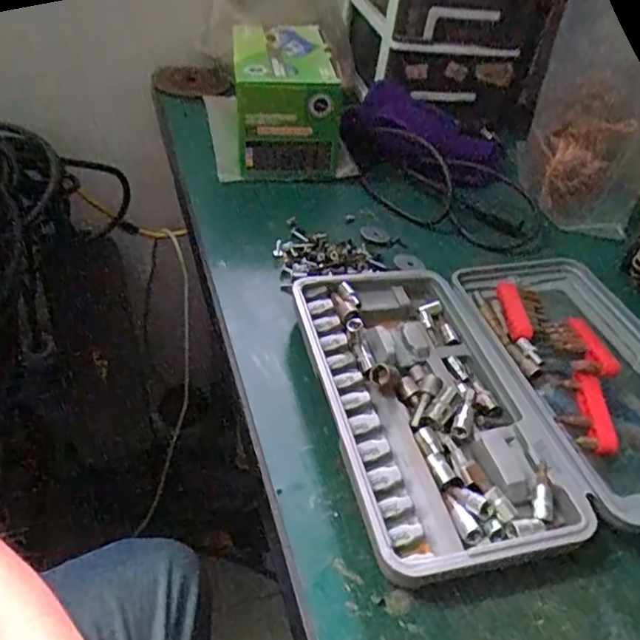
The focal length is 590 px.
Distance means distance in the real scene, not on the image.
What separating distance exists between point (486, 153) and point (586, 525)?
1.600ft

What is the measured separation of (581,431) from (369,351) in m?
0.147

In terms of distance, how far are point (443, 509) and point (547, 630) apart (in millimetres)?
79

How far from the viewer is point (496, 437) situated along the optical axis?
1.206 ft

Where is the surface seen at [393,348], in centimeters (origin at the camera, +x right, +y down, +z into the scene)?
(5.2, 2.0, 41.9)

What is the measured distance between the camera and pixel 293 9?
0.710 metres

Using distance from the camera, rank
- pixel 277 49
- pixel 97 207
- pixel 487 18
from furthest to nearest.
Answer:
1. pixel 97 207
2. pixel 487 18
3. pixel 277 49

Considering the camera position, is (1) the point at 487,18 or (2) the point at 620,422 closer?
(2) the point at 620,422

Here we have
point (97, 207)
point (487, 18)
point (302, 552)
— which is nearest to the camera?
point (302, 552)

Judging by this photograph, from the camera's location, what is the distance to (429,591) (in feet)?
1.027

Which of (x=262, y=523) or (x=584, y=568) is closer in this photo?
(x=584, y=568)

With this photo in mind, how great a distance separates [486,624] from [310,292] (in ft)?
0.818

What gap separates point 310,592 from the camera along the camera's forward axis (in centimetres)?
31.3

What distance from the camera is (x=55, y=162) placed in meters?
0.743

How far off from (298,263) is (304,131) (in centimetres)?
17.2

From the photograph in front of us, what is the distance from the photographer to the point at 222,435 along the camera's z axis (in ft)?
3.586

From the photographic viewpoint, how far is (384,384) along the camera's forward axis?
0.392 m

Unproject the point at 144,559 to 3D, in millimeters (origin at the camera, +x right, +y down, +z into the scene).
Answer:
(-174, 237, 583)

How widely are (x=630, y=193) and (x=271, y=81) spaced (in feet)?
1.272

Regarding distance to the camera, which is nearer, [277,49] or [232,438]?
[277,49]

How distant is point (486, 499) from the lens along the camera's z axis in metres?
0.334

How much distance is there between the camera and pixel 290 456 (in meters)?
0.370

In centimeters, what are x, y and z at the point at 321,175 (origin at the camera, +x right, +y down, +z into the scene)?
(0.2, -15.7, 63.8)
